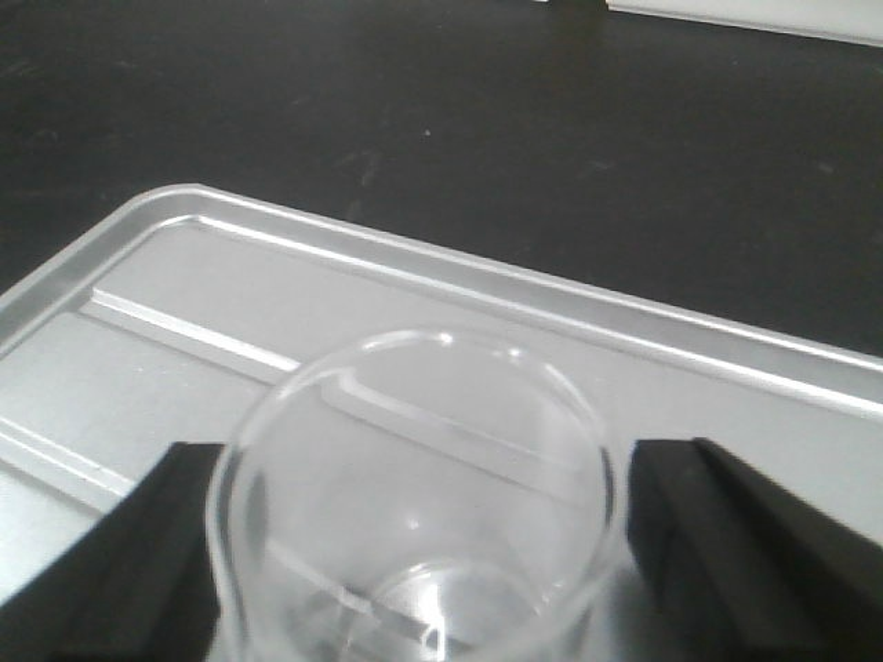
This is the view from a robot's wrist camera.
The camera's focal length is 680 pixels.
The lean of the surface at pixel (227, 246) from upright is 87°.
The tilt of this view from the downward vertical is 45°.
